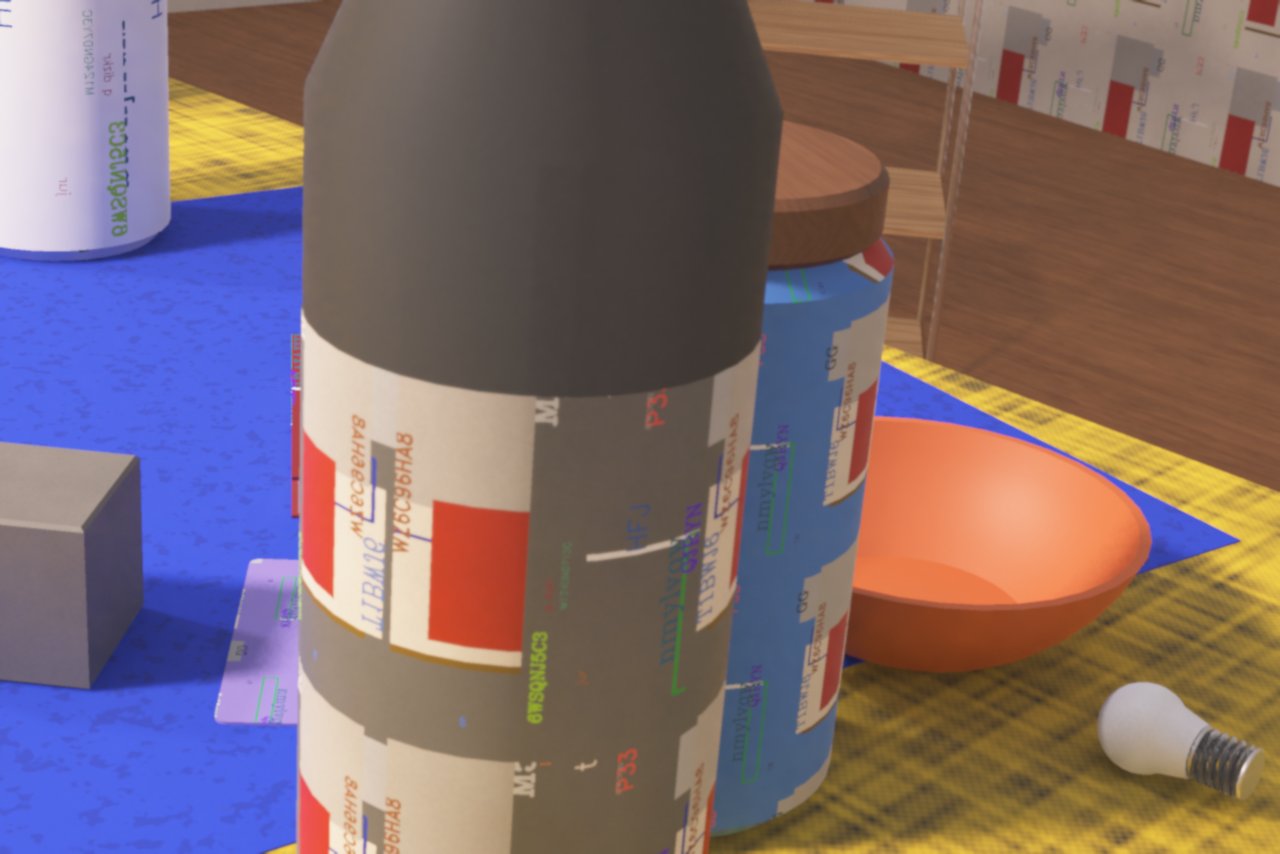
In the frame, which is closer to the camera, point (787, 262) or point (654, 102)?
point (654, 102)

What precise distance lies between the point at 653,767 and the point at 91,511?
20.6 cm

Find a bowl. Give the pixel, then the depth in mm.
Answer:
(982, 548), 591 mm

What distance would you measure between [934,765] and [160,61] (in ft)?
1.458

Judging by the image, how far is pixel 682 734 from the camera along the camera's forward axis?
13.52 inches

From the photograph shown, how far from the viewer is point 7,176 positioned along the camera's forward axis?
0.766 meters

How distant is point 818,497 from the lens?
43.2cm

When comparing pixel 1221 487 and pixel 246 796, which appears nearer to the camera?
pixel 246 796

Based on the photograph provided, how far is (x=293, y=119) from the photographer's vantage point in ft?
11.472

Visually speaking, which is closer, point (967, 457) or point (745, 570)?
point (745, 570)

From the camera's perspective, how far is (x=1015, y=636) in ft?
1.666

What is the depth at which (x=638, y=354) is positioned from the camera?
1.004 ft

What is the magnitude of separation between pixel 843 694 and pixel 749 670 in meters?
0.093

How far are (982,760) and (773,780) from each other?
72 millimetres

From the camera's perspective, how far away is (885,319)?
1.435 feet

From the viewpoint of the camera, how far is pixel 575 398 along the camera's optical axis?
30.5 cm

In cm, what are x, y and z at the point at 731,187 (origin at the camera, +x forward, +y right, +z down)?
(30.6, 1.4, -3.6)

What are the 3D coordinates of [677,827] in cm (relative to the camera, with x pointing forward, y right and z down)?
(35.2, 0.6, 6.9)
